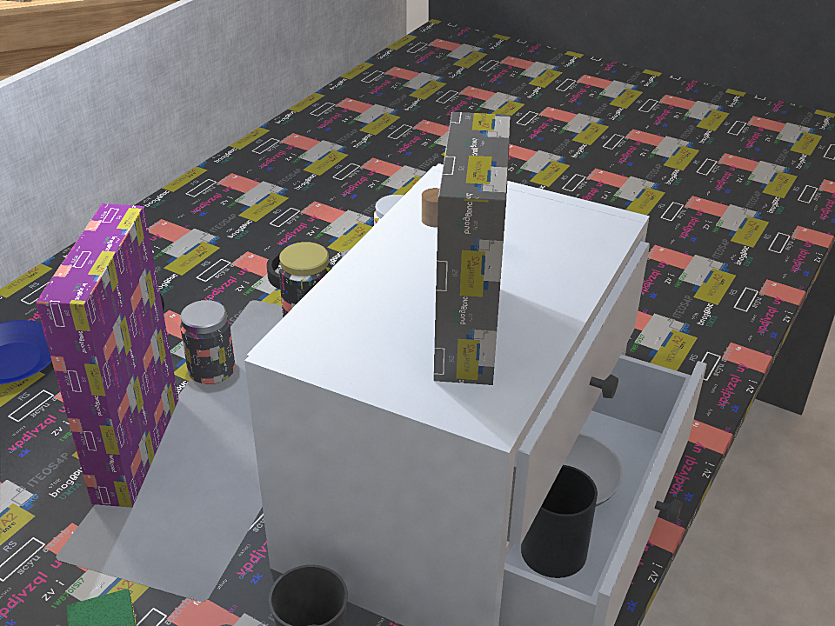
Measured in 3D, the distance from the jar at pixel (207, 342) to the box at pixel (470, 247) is 638 millimeters.
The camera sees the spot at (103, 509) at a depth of 1289 millimeters.
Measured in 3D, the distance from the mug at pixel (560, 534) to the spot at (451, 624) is 157 millimeters.
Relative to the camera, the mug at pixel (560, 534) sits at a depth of 1138 millimeters.
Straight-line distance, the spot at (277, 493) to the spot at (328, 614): 149 millimeters.
